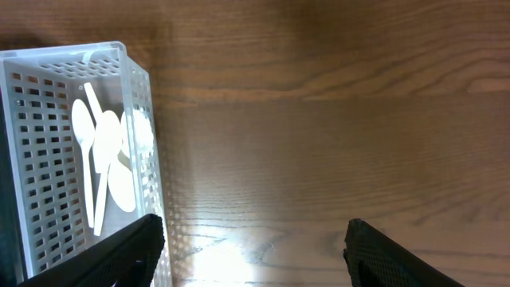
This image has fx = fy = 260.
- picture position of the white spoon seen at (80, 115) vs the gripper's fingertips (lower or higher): Higher
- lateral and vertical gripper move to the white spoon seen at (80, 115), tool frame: Left 218 millimetres, down 33 millimetres
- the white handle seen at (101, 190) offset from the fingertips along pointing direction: 205 millimetres
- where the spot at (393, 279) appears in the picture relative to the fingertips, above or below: Below
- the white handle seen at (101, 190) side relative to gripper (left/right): Left
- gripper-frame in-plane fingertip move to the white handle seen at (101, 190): Left 198 millimetres, down 125 millimetres
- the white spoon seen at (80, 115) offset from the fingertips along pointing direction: 234 millimetres
